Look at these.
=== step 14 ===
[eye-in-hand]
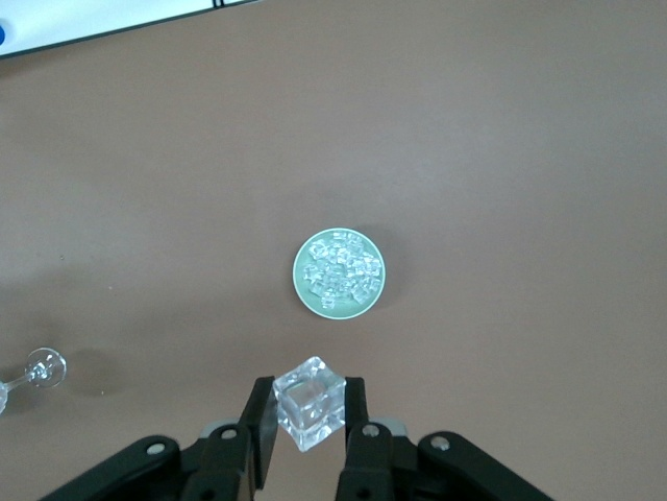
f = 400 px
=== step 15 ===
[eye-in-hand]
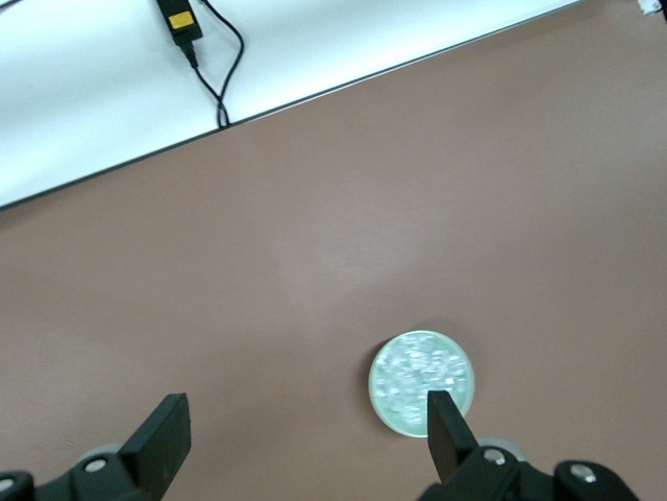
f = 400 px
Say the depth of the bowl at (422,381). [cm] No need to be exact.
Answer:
54 centimetres
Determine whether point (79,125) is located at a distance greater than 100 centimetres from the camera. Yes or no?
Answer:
no
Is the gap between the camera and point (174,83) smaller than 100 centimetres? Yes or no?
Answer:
yes
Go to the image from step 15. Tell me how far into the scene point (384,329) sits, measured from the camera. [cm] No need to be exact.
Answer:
58 centimetres
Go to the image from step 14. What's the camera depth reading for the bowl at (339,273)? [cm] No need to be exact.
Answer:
61 centimetres
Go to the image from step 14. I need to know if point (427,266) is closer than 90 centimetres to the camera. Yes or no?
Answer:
yes
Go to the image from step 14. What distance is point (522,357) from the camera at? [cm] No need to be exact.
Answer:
64 centimetres
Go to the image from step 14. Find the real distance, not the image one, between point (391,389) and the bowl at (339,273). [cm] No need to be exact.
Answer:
21 centimetres
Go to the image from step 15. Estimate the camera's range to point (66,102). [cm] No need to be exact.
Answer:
57 centimetres
